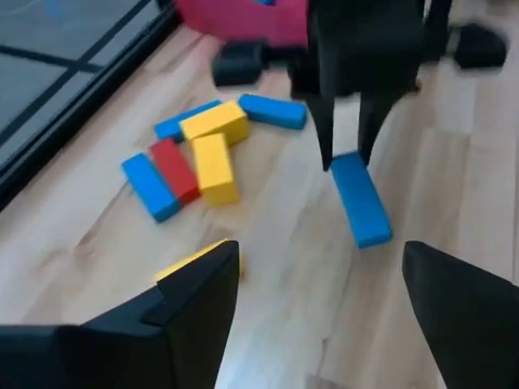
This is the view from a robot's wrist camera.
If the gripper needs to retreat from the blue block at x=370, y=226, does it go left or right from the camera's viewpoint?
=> left
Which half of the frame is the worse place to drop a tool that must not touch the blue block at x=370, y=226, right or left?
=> right
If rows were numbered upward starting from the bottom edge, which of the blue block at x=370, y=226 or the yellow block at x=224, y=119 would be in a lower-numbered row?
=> the blue block
